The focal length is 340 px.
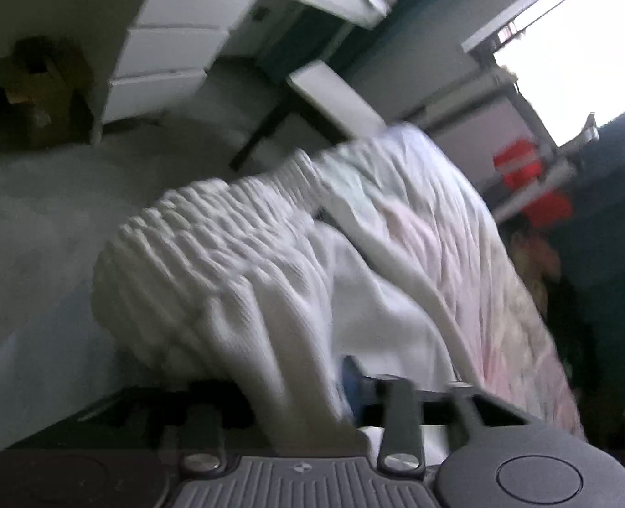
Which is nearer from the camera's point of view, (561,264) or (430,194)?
(430,194)

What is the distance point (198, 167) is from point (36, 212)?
592mm

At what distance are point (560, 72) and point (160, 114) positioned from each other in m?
1.864

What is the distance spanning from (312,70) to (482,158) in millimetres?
975

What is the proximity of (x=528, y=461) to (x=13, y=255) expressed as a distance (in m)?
0.978

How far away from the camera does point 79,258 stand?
0.736 metres

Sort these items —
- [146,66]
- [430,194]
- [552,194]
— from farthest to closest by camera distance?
[552,194] > [146,66] > [430,194]

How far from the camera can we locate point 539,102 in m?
1.338

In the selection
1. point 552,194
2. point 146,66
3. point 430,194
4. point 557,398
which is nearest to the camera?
point 430,194

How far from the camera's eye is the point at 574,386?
1.086 m

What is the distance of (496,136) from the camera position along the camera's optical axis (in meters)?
1.453

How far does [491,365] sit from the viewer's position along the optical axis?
17.70 inches

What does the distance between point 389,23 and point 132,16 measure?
1.352m

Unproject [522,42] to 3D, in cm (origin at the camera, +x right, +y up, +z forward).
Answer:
(108.3, 111.5, 125.7)

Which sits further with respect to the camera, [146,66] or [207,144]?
[207,144]

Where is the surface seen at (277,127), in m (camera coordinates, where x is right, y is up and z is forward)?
(-0.118, 0.440, 1.120)

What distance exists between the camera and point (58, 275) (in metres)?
0.679

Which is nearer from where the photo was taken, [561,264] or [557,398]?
[557,398]

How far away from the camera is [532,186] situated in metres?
1.052

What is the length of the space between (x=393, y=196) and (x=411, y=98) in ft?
4.952

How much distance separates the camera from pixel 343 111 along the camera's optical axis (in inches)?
41.07

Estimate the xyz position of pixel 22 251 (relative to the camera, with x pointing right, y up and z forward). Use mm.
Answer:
(-735, 25, 635)

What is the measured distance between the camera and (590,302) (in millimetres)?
1302
